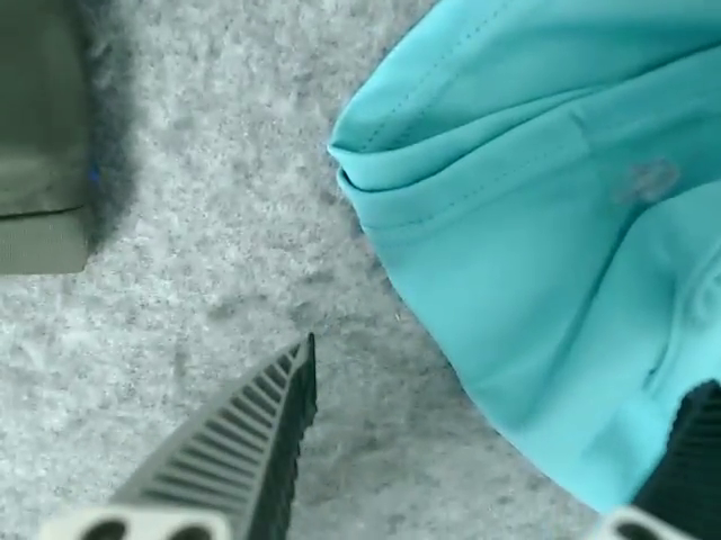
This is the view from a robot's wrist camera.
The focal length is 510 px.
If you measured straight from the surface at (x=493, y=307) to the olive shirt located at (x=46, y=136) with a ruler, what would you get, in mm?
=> 133 mm
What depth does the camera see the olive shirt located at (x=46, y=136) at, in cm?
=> 12.6 cm
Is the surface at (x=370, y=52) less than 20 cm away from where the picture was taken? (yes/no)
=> Yes
